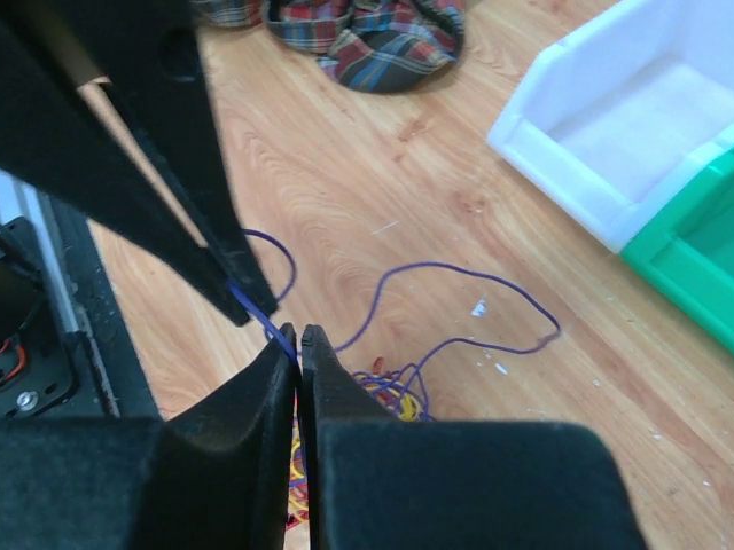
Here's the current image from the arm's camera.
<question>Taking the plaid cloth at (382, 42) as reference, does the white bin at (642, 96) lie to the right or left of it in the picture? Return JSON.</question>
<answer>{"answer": "right"}</answer>
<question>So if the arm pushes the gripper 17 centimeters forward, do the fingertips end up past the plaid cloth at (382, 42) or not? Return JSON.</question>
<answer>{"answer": false}</answer>
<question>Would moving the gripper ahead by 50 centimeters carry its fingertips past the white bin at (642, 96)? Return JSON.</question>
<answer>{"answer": true}</answer>
